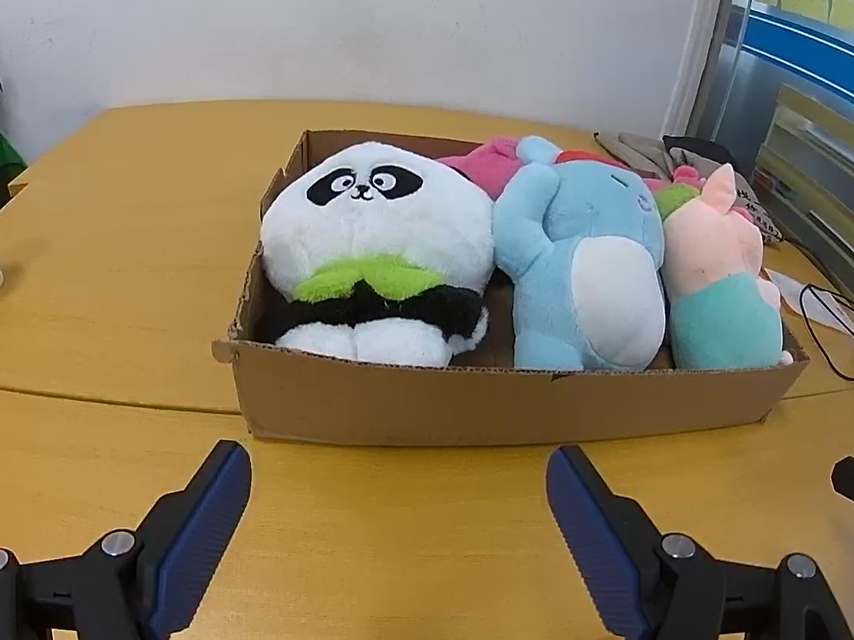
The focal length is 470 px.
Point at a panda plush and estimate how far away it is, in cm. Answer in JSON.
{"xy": [379, 243], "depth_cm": 27.2}
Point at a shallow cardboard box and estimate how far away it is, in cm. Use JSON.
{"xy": [294, 395], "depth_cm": 24.5}
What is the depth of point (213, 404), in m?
0.297
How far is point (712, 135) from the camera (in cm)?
90.8
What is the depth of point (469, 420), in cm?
26.7
